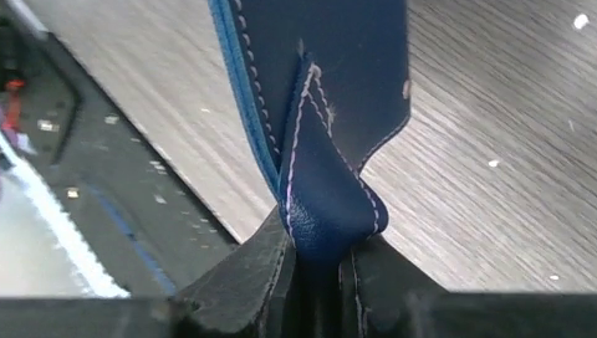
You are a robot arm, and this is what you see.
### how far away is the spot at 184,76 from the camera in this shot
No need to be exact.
About 13 in from the camera.

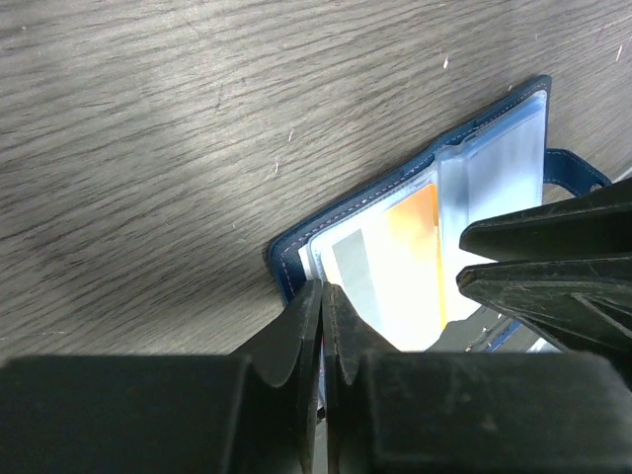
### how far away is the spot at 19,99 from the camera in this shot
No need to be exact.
About 3 in from the camera.

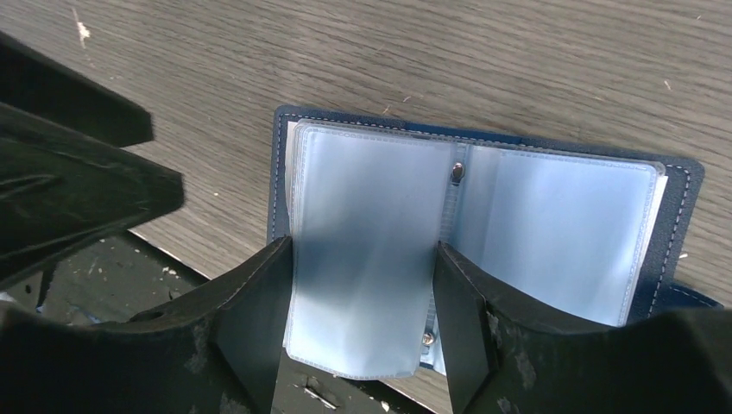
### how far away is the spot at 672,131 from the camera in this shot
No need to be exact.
About 5 in from the camera.

